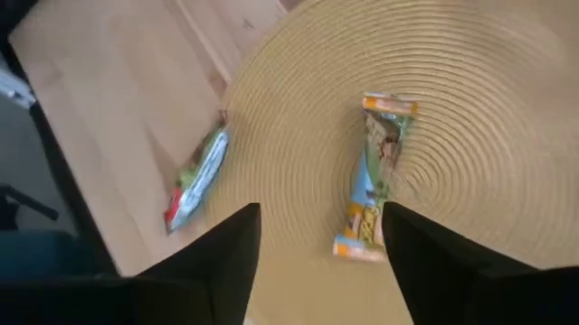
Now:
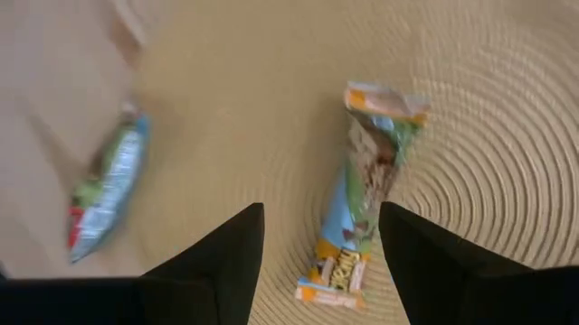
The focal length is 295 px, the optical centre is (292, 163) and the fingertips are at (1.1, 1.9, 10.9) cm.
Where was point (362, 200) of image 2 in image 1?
[378, 167]
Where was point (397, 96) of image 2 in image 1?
[396, 99]
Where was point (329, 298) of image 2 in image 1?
[359, 252]
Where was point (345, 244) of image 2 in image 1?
[367, 200]
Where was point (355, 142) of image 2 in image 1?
[370, 128]
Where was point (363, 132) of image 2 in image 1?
[375, 121]
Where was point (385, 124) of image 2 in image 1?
[390, 116]
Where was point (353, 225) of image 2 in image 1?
[372, 185]
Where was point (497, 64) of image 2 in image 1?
[463, 76]
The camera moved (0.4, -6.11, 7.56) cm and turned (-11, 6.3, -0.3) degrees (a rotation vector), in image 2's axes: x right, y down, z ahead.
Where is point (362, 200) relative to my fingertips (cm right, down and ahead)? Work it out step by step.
In image 1: (378, 167)
Lens distortion: small
With the camera's turn undone = (378, 167) rotated by (11, -6.3, 0.3) degrees = (345, 111)
Shift in y = 111 − 200 = -89 px
Pixels from centre = 111 − 163 = -52 px
Depth = (focal length × move down − pixels from centre × move ahead) ÷ shift = (295 × (-6.11) − (-52) × 7.56) ÷ (-89) = (-1802.45 − (-393.12)) ÷ (-89) = -1409.33 ÷ (-89) = 15.8 cm
Right of the camera = (x − centre x) × depth ÷ focal length = (362 − 292) × 15.8 ÷ 295 = 3.7 cm
Down from the camera = (y − centre y) × depth ÷ focal length = (200 − 163) × 15.8 ÷ 295 = 2.0 cm
Offset = (right, down, depth) − fingertips = (3.7, 2.0, 15.8) − (1.1, 1.9, 10.9) = (2.6, 0.1, 4.9) cm
Would closing now pinch that exact spot? no
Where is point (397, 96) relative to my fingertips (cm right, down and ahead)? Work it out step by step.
In image 1: (396, 99)
Lens distortion: small
With the camera's turn undone = (396, 99) rotated by (11, -6.3, 0.3) degrees = (366, 40)
Shift in y = 40 − 96 = -56 px
Pixels from centre = 40 − 163 = -123 px
Depth = (focal length × move down − pixels from centre × move ahead) ÷ shift = (295 × (-6.11) − (-123) × 7.56) ÷ (-56) = (-1802.45 − (-929.88)) ÷ (-56) = -872.57 ÷ (-56) = 15.6 cm
Right of the camera = (x − centre x) × depth ÷ focal length = (397 − 292) × 15.6 ÷ 295 = 5.6 cm
Down from the camera = (y − centre y) × depth ÷ focal length = (96 − 163) × 15.6 ÷ 295 = -3.5 cm
Offset = (right, down, depth) − fingertips = (5.6, -3.5, 15.6) − (1.1, 1.9, 10.9) = (4.5, -5.4, 4.7) cm
Would closing now pinch that exact spot? no
